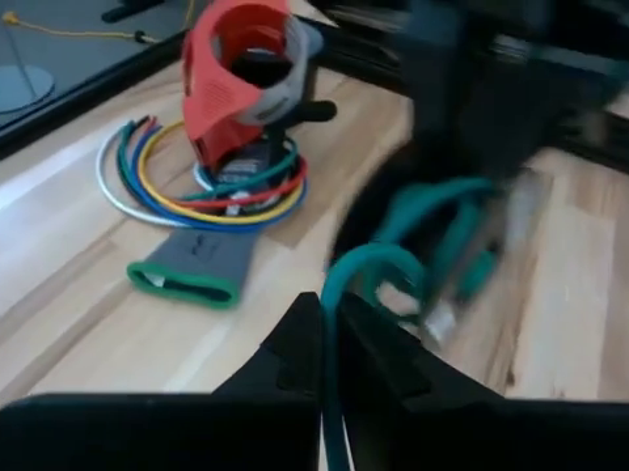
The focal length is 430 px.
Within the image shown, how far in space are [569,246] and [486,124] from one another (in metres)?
0.275

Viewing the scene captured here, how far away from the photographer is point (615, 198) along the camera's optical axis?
1.392ft

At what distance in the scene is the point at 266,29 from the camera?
35.2 centimetres

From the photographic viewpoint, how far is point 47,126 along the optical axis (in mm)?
391

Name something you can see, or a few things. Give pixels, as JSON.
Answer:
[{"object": "teal cord", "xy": [404, 247]}, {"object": "red tape holder", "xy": [241, 66]}]

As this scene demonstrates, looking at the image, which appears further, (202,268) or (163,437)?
(202,268)

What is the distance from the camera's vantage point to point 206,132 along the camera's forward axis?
306 mm

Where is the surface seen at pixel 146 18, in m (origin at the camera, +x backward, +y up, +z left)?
(-2.512, 1.329, 1.032)

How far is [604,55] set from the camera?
5.23 inches

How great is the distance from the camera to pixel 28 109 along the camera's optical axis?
1.258 feet

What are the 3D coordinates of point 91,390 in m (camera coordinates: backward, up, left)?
(-0.238, -0.092, 0.132)

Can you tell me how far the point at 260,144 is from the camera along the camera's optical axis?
0.361 m

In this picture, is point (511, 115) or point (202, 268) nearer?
point (511, 115)

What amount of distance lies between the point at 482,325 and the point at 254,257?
0.170m

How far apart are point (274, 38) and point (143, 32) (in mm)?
2463

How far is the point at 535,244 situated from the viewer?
1.210 ft

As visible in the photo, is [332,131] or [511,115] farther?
[332,131]

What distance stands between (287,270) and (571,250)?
0.786 ft
